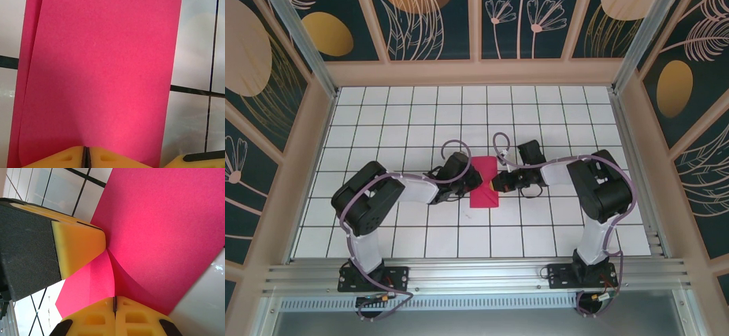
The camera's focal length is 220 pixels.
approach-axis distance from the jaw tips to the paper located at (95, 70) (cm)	2.3
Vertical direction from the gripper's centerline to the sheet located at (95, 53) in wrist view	up
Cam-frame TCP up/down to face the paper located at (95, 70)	up
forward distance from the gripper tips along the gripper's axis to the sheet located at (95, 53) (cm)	2.6
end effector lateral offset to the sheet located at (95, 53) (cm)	right: 0.4
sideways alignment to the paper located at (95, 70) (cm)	right: 0.4
